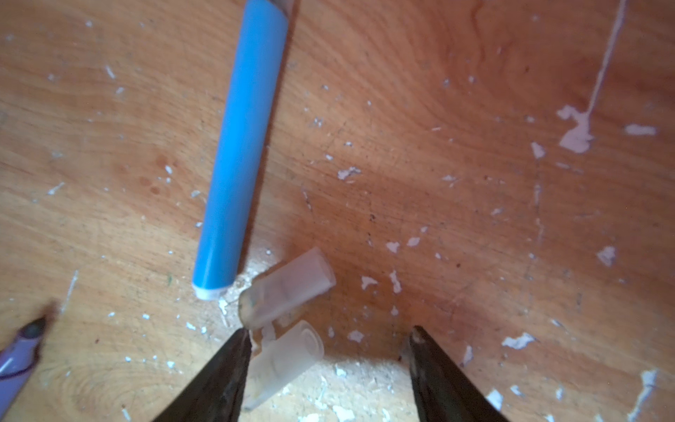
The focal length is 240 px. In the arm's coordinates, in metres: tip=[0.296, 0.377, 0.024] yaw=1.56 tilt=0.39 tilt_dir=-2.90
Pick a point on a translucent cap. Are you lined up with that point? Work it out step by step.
Translucent cap: pixel (282, 289)
Spot straight below the gripper: (328, 329)
Offset right in the image ≈ -0.016 m
Offset up in the image ≈ 0.021 m
Image right, in the arm's axes = (cos(yaw), sin(yaw)) = (cos(1.56), sin(1.56)) = (0.011, 1.000)
Image up, in the arm's axes = (-sin(yaw), cos(yaw)) = (-1.000, 0.011)
Move = offset right × image right + offset up × image up = -0.016 × (0.011, 1.000) + 0.021 × (-1.000, 0.011) = (-0.021, -0.016) m
Target = tip + move = (0.296, 0.377) + (-0.021, -0.016) = (0.275, 0.361) m
Distance to move = √((-0.021)² + (-0.016)²) = 0.026 m
Lined up (within 0.02 m)? 0.026 ≥ 0.02, so no
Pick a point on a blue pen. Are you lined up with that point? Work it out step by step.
Blue pen: pixel (258, 56)
Spot straight below the gripper: (328, 329)
Offset right in the image ≈ -0.022 m
Offset up in the image ≈ 0.098 m
Image right, in the arm's axes = (cos(yaw), sin(yaw)) = (cos(1.56), sin(1.56)) = (0.011, 1.000)
Image up, in the arm's axes = (-sin(yaw), cos(yaw)) = (-1.000, 0.011)
Move = offset right × image right + offset up × image up = -0.022 × (0.011, 1.000) + 0.098 × (-1.000, 0.011) = (-0.098, -0.021) m
Target = tip + move = (0.296, 0.377) + (-0.098, -0.021) = (0.198, 0.356) m
Distance to move = √((-0.098)² + (-0.021)²) = 0.100 m
Lined up (within 0.02 m)? 0.100 ≥ 0.02, so no
